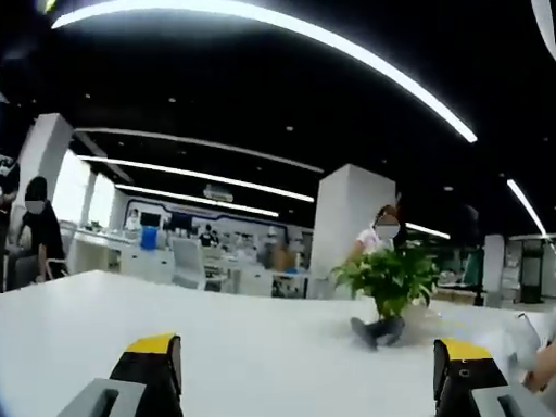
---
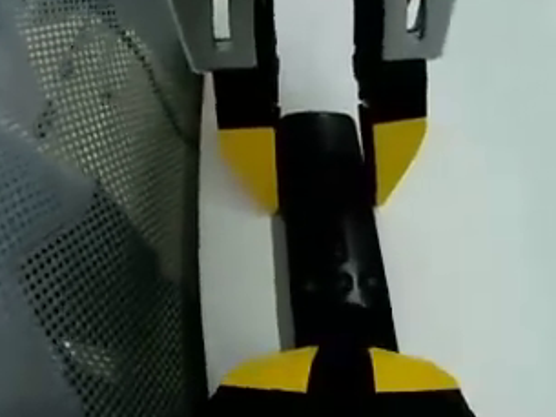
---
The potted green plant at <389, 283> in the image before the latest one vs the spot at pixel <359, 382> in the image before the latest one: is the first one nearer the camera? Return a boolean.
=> false
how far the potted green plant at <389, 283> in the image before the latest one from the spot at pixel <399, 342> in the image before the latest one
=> It comes to 19.6 centimetres.
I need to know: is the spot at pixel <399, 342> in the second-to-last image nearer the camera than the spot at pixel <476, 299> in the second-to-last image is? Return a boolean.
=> true
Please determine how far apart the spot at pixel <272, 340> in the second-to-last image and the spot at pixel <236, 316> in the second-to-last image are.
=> Best guess: 21.4 centimetres.
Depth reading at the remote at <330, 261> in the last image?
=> I'd estimate 14.0 centimetres.
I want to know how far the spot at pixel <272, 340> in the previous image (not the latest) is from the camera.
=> I'd estimate 54.7 centimetres.
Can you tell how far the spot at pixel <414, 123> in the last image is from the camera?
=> Depth: 12.6 centimetres.
